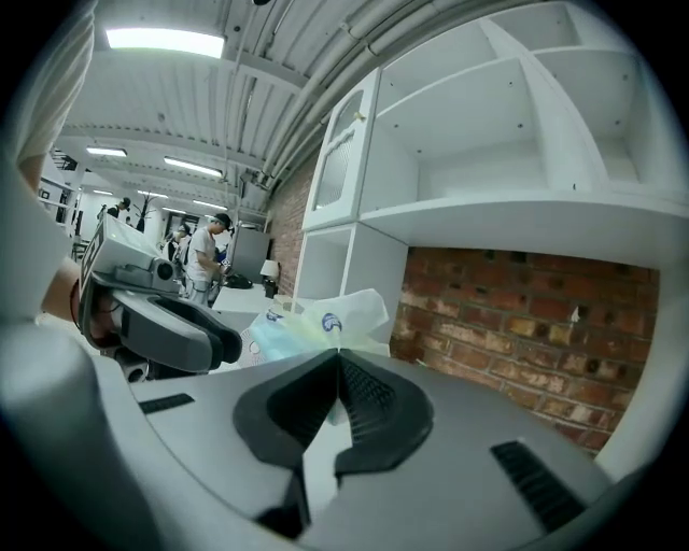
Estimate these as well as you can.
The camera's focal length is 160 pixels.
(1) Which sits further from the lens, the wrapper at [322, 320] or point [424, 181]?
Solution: point [424, 181]
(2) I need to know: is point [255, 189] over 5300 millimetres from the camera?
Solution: no
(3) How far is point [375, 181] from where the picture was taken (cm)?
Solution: roughly 37.6 centimetres
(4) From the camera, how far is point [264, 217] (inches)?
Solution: roughly 118.9 inches
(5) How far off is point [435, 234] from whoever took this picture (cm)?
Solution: roughly 33.0 centimetres
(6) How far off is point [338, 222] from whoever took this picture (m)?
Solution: roughly 0.398 metres
